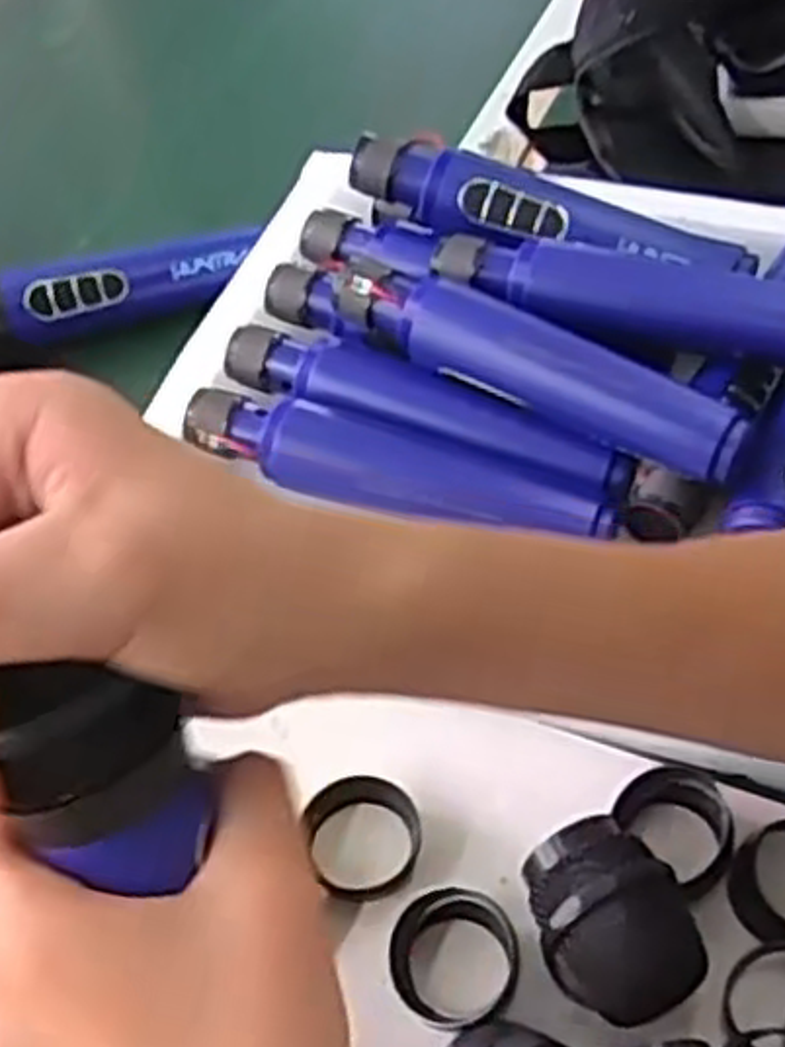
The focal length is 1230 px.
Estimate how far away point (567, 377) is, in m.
0.50
